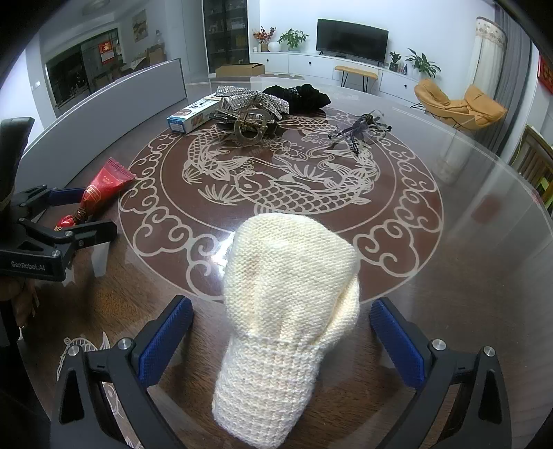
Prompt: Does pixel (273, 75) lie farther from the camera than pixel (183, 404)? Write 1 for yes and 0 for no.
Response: 1

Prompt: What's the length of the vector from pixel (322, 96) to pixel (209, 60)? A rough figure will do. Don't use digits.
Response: three thousand seven hundred thirty-one millimetres

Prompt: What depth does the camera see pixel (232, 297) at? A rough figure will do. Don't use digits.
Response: seventy-nine millimetres

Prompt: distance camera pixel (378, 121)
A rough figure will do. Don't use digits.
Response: two hundred eighty-nine millimetres

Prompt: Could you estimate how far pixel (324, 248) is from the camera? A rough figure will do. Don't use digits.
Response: eighty-four millimetres

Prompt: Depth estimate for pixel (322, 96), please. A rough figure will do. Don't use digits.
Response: two hundred seventy-four millimetres

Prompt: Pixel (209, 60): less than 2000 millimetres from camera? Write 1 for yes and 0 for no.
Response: 0

